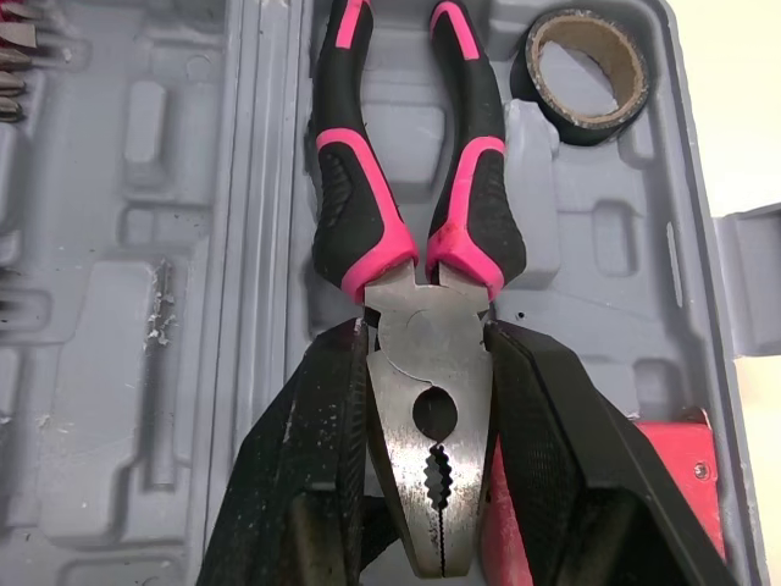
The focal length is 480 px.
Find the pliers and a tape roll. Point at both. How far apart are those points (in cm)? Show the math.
Pliers: at (430, 363), depth ≈ 9.1 cm
Tape roll: at (583, 31), depth ≈ 15.0 cm
Difference in the image plane ≈ 11.1 cm
Depth difference = 15.0 - 9.1 = 5.9 cm
Total distance = √(difference in the image plane² + depth difference²) = √(11.1² + 5.9²) = 12.6 cm
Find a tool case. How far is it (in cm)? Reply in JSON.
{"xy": [164, 298], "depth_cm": 11.6}
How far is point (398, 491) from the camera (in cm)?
8.4
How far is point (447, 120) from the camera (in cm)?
14.2
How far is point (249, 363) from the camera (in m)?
0.115
